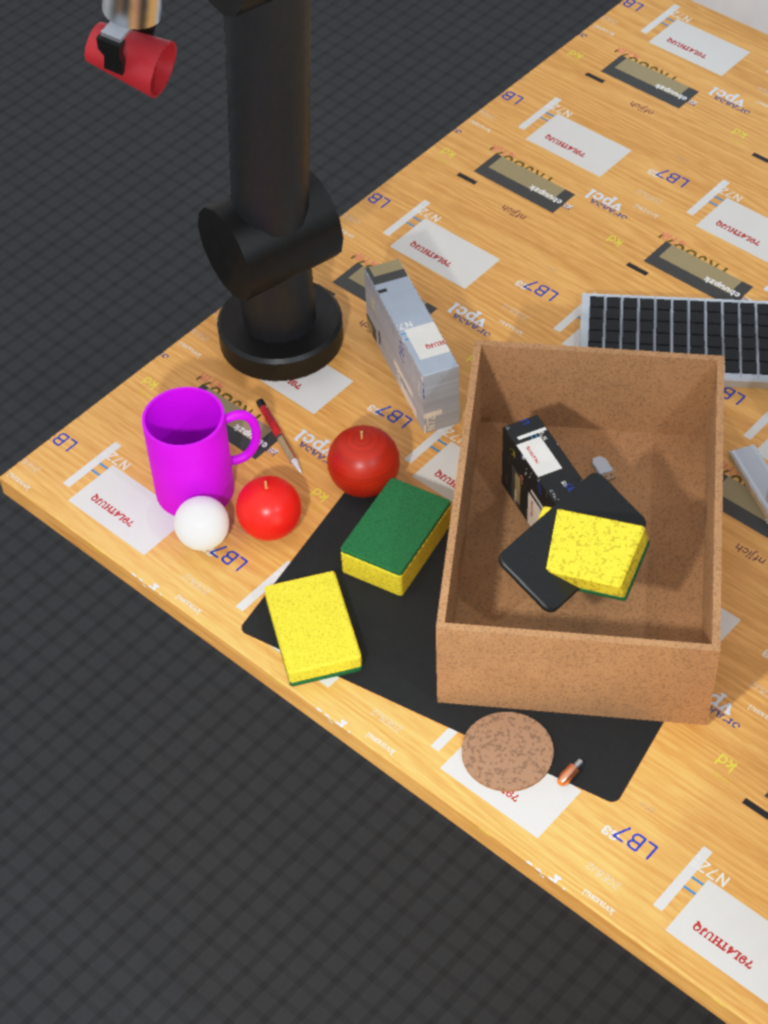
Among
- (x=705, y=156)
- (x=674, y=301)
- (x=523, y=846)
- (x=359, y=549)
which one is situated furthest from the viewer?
(x=705, y=156)

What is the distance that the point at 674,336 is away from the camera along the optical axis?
211.6 cm

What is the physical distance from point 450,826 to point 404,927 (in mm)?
179

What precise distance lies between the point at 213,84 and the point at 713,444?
7.708 feet

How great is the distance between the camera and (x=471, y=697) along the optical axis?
71.38 inches

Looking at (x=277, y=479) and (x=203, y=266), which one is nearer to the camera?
(x=277, y=479)

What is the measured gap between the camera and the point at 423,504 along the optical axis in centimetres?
193.8

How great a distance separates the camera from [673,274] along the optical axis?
2.207m

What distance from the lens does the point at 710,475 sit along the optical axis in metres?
1.916

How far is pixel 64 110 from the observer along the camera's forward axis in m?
3.946

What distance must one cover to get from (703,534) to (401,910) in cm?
99.3

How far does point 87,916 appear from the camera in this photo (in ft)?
8.939

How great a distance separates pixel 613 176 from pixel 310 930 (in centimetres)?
115.1

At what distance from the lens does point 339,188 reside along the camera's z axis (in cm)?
375.3

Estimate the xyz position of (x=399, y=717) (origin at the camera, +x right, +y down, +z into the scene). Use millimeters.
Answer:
(15, 199, 1817)

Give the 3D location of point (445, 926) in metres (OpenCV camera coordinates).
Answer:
(0.088, 0.595, 2.695)

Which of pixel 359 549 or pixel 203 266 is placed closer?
pixel 359 549

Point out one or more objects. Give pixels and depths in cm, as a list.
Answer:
- plug [569,773]: 175.5 cm
- coaster [507,751]: 178.2 cm
